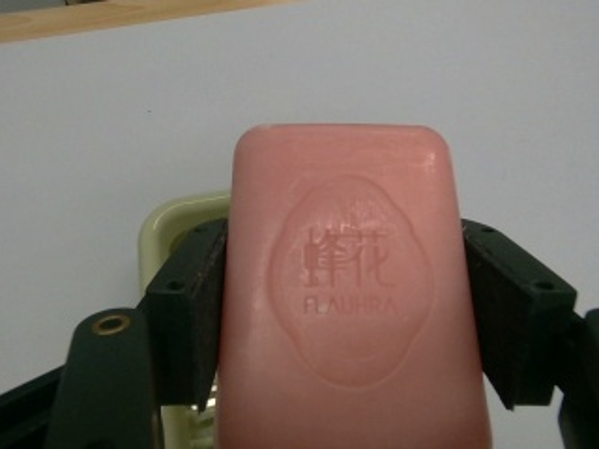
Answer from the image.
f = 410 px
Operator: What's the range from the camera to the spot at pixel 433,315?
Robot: 7.8 cm or so.
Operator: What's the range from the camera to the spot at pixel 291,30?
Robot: 29.2 cm or so.
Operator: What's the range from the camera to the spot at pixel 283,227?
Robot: 8.3 cm or so.
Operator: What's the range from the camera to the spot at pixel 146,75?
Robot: 25.9 cm or so.
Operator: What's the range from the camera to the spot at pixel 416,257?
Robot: 8.1 cm or so.
